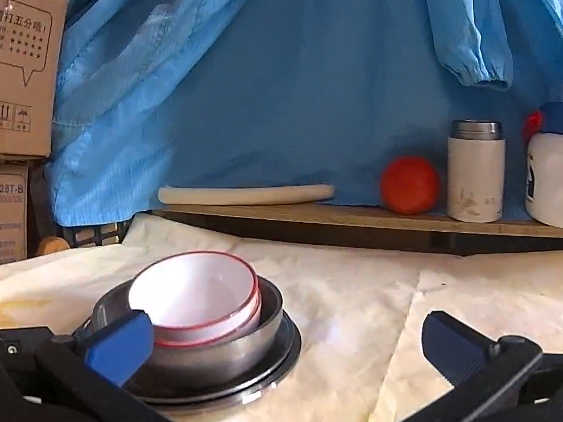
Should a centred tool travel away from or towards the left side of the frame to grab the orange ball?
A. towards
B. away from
B
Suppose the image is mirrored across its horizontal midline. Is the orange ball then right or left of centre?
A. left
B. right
B
